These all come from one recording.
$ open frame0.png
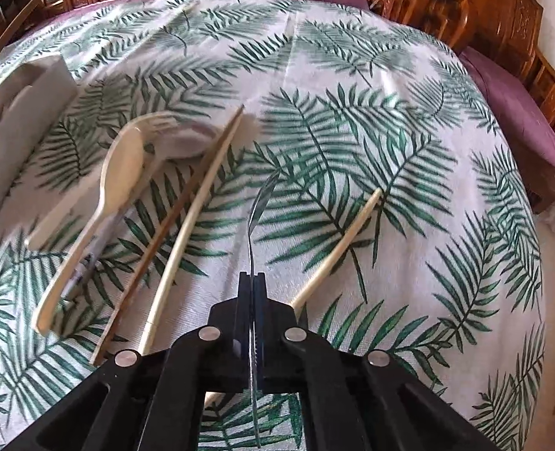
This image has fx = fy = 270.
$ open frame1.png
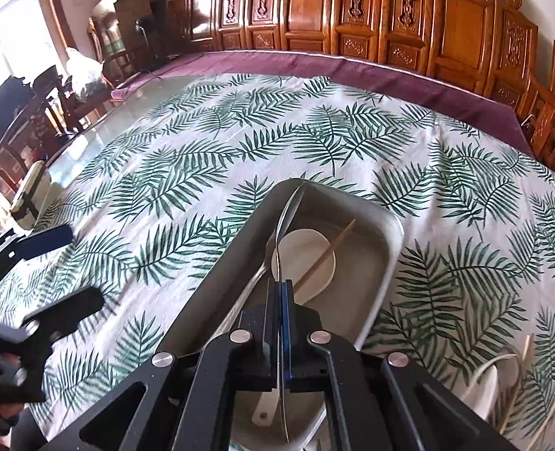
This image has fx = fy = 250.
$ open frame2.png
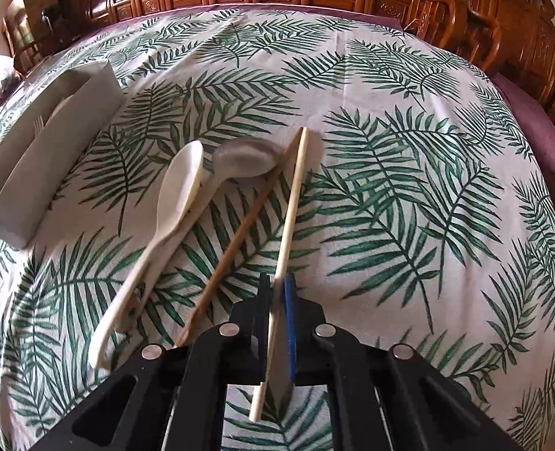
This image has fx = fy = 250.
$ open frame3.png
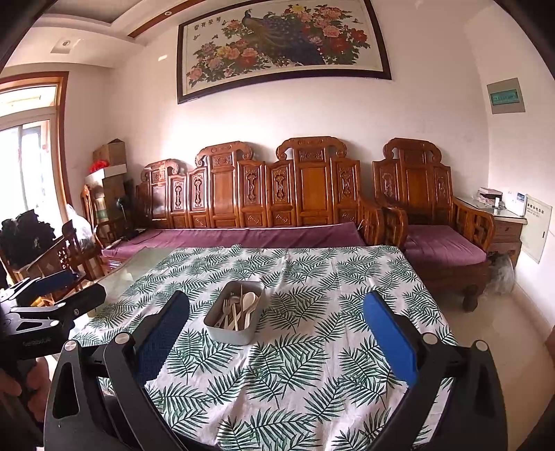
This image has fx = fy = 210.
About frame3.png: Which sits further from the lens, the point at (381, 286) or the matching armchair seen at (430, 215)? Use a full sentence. Measured from the camera, the farther of the matching armchair seen at (430, 215) and the point at (381, 286) is the matching armchair seen at (430, 215).
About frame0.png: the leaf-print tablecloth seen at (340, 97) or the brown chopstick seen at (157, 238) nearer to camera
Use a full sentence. Weighing the leaf-print tablecloth seen at (340, 97) against the brown chopstick seen at (157, 238) for camera distance, the nearer is the brown chopstick.
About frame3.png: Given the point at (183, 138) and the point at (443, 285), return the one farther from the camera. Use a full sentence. Between the point at (183, 138) and the point at (443, 285), the object deeper in the scene is the point at (183, 138).
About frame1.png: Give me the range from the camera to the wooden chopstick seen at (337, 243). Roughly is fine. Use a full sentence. Relative to the camera, the wooden chopstick seen at (337, 243) sits at a depth of 22 cm.
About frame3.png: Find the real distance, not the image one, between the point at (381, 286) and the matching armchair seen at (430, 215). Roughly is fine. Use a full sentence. Measured in 3D, the distance from the point at (381, 286) to the matching armchair seen at (430, 215) is 113 cm.
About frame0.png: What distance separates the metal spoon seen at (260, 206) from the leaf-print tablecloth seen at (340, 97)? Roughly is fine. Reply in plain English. Straight-line distance, the metal spoon seen at (260, 206) to the leaf-print tablecloth seen at (340, 97): 14 cm.
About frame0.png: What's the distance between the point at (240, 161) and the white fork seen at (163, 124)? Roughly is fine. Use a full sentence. Going straight from the point at (240, 161) to the white fork seen at (163, 124) covers 7 cm.
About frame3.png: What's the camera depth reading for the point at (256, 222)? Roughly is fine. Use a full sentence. The point at (256, 222) appears at a camera distance of 164 cm.
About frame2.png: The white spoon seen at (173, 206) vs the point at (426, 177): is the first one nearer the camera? Yes
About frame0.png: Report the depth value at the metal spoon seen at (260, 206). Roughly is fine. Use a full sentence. Looking through the camera, the metal spoon seen at (260, 206) is about 16 cm away.
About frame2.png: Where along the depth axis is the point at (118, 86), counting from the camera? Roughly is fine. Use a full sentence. The point at (118, 86) appears at a camera distance of 19 cm.
